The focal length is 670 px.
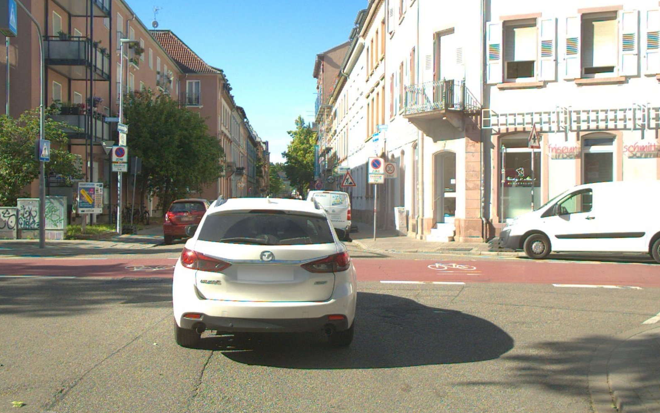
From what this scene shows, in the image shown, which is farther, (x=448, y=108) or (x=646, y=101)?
(x=448, y=108)

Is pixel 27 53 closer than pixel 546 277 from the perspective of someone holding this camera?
No

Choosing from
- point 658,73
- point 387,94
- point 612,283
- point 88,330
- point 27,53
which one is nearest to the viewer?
point 88,330

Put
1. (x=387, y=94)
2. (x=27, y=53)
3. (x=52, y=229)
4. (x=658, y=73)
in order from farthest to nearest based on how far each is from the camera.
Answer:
1. (x=387, y=94)
2. (x=27, y=53)
3. (x=52, y=229)
4. (x=658, y=73)

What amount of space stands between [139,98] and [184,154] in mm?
4197

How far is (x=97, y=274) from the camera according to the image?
12.6m

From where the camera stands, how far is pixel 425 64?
957 inches

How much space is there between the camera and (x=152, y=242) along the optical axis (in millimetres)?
23481

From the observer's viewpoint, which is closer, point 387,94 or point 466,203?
point 466,203

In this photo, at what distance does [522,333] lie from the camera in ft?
25.2

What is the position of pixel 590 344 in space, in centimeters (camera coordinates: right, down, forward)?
(271, 137, 706)

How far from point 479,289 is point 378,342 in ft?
14.5

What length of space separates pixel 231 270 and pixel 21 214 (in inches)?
747

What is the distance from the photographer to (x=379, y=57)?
36.6 m

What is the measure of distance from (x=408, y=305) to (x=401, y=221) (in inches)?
719

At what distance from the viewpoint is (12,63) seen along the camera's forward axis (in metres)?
25.8

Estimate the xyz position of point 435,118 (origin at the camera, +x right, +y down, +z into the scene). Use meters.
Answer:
(3.74, -2.99, 24.06)

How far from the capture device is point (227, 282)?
5.90 meters

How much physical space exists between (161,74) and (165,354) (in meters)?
47.9

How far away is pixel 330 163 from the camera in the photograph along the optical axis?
2996 inches

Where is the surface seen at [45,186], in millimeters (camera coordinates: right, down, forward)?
(-11517, -757, 27018)

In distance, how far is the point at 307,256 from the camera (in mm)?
5981

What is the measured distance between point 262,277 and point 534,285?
710 cm
